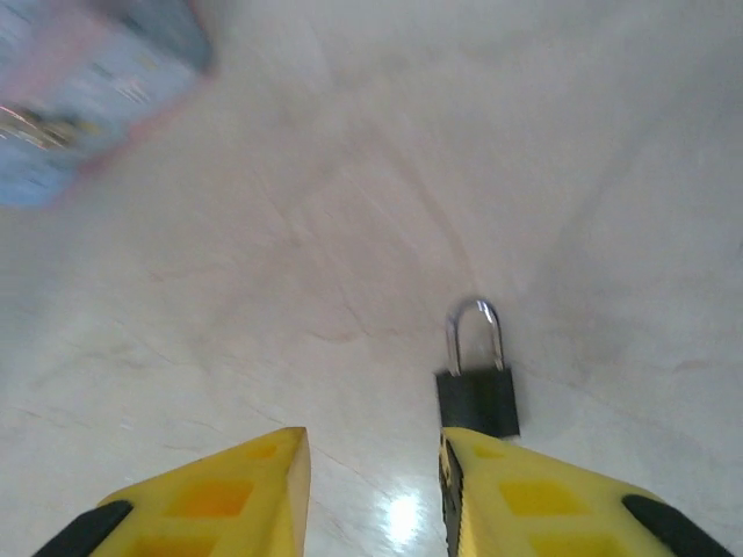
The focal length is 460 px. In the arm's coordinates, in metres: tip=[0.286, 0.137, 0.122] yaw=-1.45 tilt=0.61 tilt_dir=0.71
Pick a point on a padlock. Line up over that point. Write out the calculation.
Padlock: pixel (476, 400)
Going straight down, the gripper lands at: (463, 371)
Offset right in the picture ≈ 0.006 m
Offset up in the picture ≈ -0.012 m
Picture right, in the arm's axes = (cos(yaw), sin(yaw)) = (cos(-1.45), sin(-1.45)) = (0.121, -0.993)
Picture up, in the arm's axes = (-sin(yaw), cos(yaw)) = (0.993, 0.121)
Move = offset right × picture right + offset up × picture up = 0.006 × (0.121, -0.993) + (-0.012) × (0.993, 0.121) = (-0.011, -0.007) m
New position = tip + move = (0.286, 0.137) + (-0.011, -0.007) = (0.275, 0.130) m
Length of the move = √((-0.011)² + (-0.007)²) = 0.013 m
Lined up before moving (within 0.02 m)? 0.013 < 0.02, so yes
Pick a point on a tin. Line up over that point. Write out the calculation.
Tin: pixel (81, 81)
Going straight down, the gripper lands at: (463, 371)
Offset right in the picture ≈ -0.174 m
Offset up in the picture ≈ 0.139 m
Picture right, in the arm's axes = (cos(yaw), sin(yaw)) = (cos(-1.45), sin(-1.45)) = (0.121, -0.993)
Picture up, in the arm's axes = (-sin(yaw), cos(yaw)) = (0.993, 0.121)
Move = offset right × picture right + offset up × picture up = -0.174 × (0.121, -0.993) + 0.139 × (0.993, 0.121) = (0.117, 0.190) m
New position = tip + move = (0.286, 0.137) + (0.117, 0.190) = (0.403, 0.327) m
Length of the move = √(0.117² + 0.190²) = 0.223 m
Lined up before moving (within 0.02 m)? 0.223 ≥ 0.02, so no
